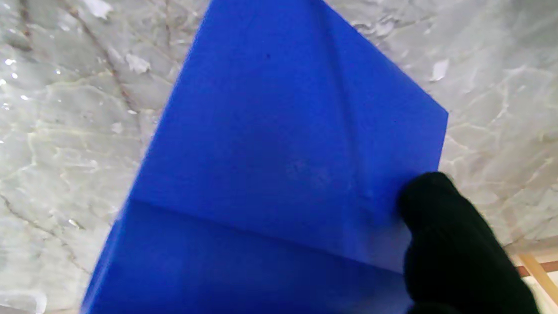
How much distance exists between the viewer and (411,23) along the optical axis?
96 millimetres

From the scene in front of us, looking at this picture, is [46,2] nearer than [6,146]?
Yes

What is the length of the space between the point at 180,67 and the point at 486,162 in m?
0.169

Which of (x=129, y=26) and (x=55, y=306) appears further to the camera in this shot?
(x=55, y=306)

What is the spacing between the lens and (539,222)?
214 mm

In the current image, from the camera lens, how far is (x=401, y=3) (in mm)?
91

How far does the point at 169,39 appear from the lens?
3.92 inches

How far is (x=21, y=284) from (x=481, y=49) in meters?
0.450

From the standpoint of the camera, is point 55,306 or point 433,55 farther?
point 55,306

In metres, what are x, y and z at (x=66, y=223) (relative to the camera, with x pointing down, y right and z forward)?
(0.048, -0.152, 0.198)

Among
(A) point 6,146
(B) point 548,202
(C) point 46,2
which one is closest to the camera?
(C) point 46,2

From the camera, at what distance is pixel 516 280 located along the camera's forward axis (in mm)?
51

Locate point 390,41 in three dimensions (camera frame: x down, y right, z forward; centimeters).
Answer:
(-4.3, 4.2, 10.1)

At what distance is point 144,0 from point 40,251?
254 millimetres

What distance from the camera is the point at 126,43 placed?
0.100 metres

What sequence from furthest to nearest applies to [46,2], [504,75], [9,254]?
[9,254] > [504,75] > [46,2]

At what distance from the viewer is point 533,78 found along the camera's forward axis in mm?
112

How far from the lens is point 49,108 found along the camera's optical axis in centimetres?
12.1

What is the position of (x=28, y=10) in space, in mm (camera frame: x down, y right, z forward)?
(-48, -82, 91)

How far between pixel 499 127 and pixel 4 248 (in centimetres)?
36.5

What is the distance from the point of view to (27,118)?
12.5 cm

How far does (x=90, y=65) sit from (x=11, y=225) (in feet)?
0.574
